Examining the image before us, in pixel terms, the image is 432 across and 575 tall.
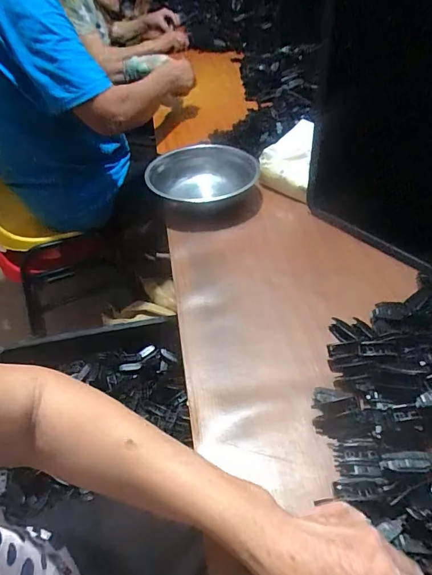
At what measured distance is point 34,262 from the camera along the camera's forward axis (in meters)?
1.20

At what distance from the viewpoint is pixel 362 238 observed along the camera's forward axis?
0.68 meters

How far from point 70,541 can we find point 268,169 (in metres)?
0.66

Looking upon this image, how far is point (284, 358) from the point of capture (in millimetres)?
497

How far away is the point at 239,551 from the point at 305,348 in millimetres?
265

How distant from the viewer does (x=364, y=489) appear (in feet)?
1.17

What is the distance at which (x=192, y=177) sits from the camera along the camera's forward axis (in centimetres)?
81.2

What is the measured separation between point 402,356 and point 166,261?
45.47 inches

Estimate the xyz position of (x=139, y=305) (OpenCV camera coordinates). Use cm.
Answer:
(-22.5, 5.3, 120.0)

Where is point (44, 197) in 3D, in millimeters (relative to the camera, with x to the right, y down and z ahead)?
(-431, -225, 1017)

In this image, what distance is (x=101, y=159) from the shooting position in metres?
0.94

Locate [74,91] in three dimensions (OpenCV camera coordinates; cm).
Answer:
(-27.3, -37.8, 78.4)

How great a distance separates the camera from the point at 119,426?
0.32 metres

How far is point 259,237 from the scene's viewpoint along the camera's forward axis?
68.5 cm

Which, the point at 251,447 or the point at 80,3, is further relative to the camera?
the point at 80,3

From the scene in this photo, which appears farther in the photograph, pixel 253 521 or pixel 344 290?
pixel 344 290

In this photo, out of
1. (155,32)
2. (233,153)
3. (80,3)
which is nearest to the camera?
(233,153)

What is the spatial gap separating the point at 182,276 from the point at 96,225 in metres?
0.53

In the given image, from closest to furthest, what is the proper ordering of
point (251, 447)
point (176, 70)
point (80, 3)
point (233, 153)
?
point (251, 447), point (233, 153), point (176, 70), point (80, 3)

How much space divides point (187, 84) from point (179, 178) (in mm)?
404

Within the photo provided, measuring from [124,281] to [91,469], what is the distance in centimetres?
94.8

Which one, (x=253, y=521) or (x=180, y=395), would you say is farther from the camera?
(x=180, y=395)

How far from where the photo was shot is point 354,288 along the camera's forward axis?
58.0cm
